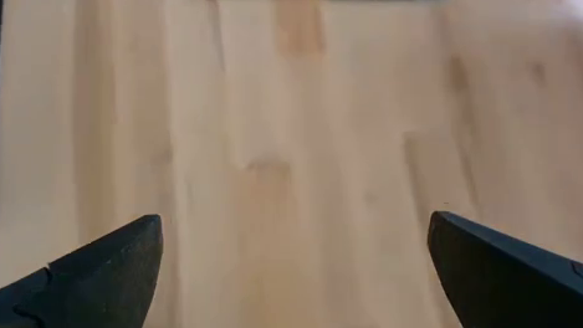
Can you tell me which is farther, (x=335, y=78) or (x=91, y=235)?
(x=335, y=78)

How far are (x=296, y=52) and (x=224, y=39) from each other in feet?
0.202

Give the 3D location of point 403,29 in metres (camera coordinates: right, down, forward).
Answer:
(0.095, -0.115, 0.350)

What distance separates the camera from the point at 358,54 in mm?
340

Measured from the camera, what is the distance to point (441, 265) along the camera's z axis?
0.366 feet

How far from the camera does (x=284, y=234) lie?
295 mm

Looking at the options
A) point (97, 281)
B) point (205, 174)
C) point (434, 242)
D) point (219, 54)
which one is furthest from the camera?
point (219, 54)

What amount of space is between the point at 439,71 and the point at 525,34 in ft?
0.284

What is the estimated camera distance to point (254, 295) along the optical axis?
0.923ft

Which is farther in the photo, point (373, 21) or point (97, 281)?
point (373, 21)

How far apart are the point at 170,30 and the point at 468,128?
25.6 cm

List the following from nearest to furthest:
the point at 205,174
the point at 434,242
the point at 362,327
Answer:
1. the point at 434,242
2. the point at 362,327
3. the point at 205,174

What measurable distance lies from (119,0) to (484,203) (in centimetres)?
34.1

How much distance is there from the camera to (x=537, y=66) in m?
0.347

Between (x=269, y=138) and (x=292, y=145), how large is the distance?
0.76 inches

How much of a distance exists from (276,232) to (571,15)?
12.55 inches

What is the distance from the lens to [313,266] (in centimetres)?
29.0

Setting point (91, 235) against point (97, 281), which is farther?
point (91, 235)

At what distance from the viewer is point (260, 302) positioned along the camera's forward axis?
28.0 cm

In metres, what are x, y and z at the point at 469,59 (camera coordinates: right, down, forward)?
(0.148, -0.088, 0.345)

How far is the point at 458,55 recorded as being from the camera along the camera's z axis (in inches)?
13.62

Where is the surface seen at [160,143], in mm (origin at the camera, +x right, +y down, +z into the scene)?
(-102, -16, 308)

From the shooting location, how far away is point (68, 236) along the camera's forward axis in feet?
0.929
